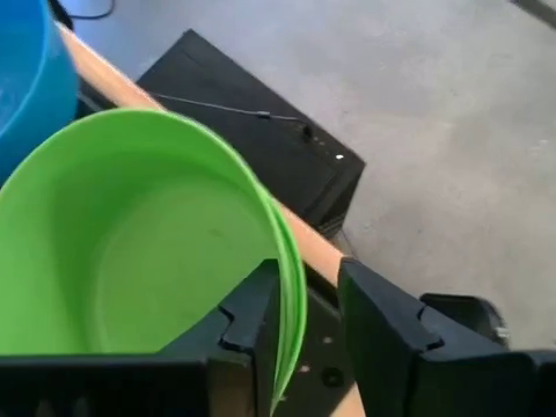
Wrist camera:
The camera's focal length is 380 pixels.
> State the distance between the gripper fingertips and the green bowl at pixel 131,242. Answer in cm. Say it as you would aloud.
nine centimetres
